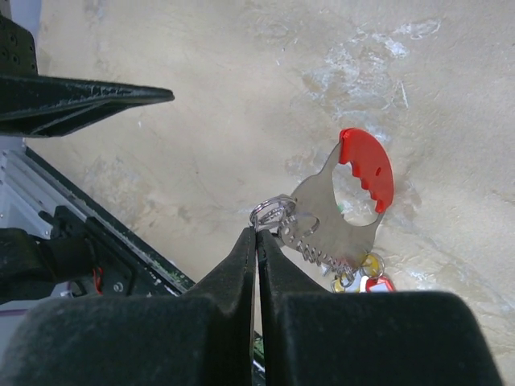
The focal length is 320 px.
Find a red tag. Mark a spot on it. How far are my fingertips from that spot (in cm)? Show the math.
Where the fingertips would meet: at (260, 230), depth ≈ 15.0 cm
Red tag: at (381, 285), depth ≈ 27.4 cm
Ahead = object depth − fingertip depth = 27.4 − 15.0 = 12.4 cm
Right of the fingertips ≈ 10.5 cm
Down from the fingertips ≈ 6.1 cm
Straight-line distance = √(ahead² + right² + down²) = √(12.4² + 10.5² + 6.1²) = 17.4 cm
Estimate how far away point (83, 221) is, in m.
0.487
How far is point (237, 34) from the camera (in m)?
0.328
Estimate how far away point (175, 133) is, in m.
0.383
